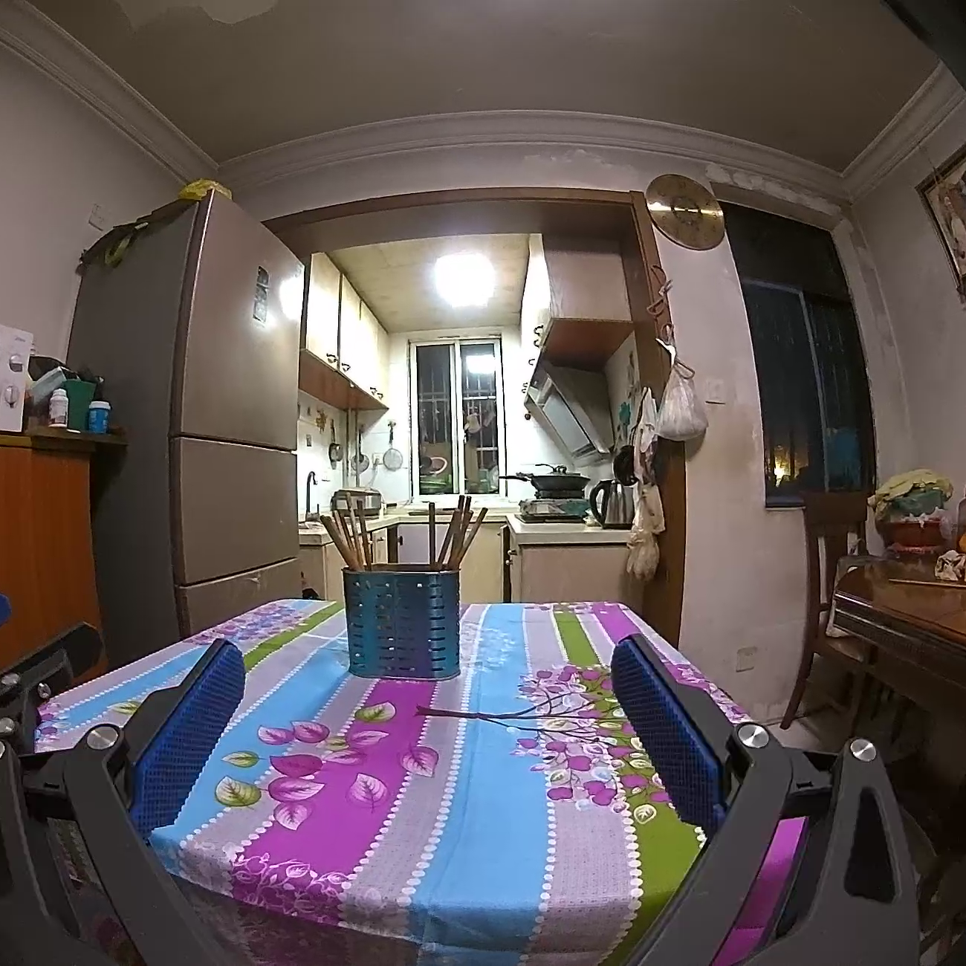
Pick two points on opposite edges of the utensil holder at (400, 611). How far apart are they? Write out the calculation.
Real span ≈ 14.1 cm
Edge pixels: (347, 622), (459, 621)
Apparent span = √((459 − 347)² + (622 − 621)²) = 112 px
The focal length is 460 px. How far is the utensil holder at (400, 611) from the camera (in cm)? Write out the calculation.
Distance from the camera = focal length × real span / apparent span = 460 × 14.1 / 112 = 57.9 cm
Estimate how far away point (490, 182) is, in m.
1.456
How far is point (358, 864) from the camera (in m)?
0.222
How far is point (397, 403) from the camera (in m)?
3.753
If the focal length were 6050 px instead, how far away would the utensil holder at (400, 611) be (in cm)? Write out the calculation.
Distance from the camera = focal length × real span / apparent span = 6050 × 14.1 / 112 = 761.7 cm
